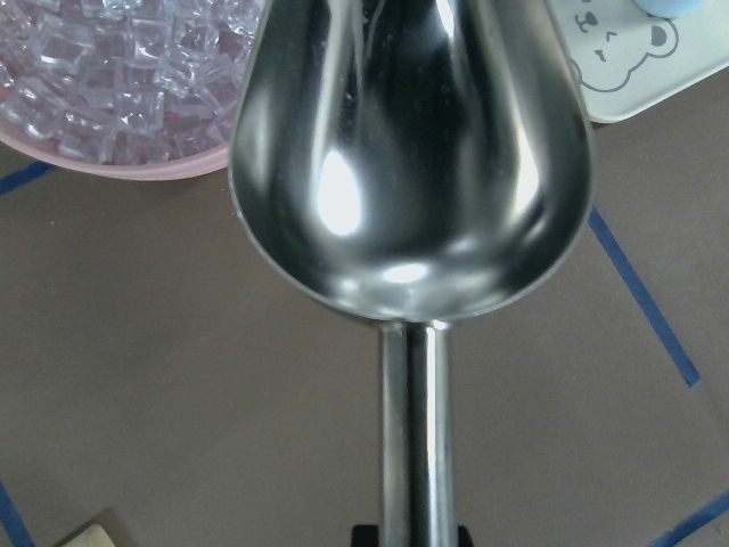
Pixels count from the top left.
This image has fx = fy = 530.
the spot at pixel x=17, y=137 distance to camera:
9.5 in
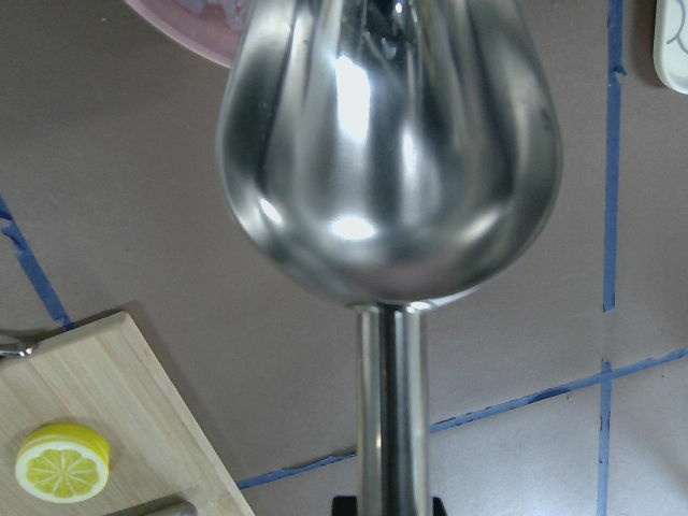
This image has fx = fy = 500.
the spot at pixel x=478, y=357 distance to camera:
16.1 in
